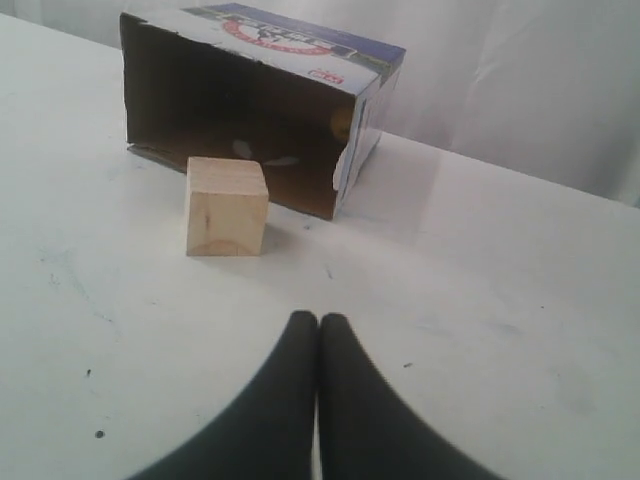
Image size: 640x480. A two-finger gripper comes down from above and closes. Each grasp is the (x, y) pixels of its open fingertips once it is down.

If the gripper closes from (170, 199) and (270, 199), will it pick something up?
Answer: Yes

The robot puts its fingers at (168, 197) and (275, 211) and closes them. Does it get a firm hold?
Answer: Yes

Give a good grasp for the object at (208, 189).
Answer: [[172, 204], [271, 208]]

